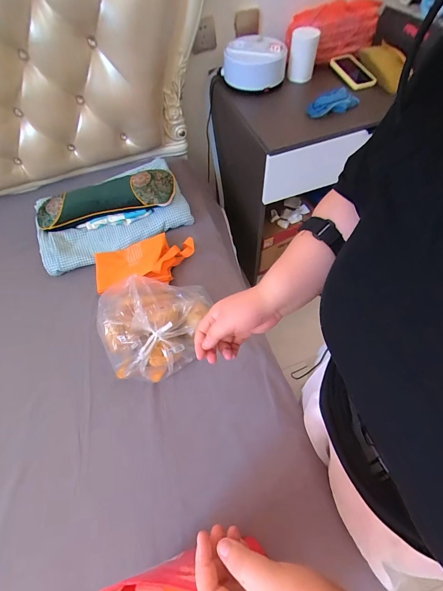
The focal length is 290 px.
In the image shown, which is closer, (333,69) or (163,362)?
(163,362)

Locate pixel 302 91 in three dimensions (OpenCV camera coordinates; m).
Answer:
(0.294, -0.737, 1.064)

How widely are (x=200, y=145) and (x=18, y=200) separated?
2.358 ft

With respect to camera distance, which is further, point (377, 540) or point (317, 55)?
point (317, 55)

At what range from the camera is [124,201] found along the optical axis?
896mm

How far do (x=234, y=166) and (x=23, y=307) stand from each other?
1.123 m

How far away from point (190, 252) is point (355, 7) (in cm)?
103.7

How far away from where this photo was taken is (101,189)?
90.6cm

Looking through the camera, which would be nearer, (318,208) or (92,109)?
(318,208)

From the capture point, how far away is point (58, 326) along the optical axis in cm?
91.9

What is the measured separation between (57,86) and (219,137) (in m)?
0.684

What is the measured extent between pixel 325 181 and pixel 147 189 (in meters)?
0.602

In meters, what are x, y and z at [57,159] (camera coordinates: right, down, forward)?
(-0.547, -0.455, 0.983)

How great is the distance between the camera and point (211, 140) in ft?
4.204

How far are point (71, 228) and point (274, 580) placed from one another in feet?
3.143

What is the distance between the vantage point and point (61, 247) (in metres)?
0.884

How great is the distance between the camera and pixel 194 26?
3.036 feet

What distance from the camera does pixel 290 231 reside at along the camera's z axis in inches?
53.14

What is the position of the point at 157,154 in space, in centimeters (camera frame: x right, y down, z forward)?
(-24.5, -53.7, 112.6)

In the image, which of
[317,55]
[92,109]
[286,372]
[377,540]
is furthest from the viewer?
[286,372]

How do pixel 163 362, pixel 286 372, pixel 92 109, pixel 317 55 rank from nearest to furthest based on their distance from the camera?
pixel 163 362
pixel 92 109
pixel 317 55
pixel 286 372

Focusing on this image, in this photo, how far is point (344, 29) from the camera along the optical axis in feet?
3.316

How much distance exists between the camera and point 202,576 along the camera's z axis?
0.221 m
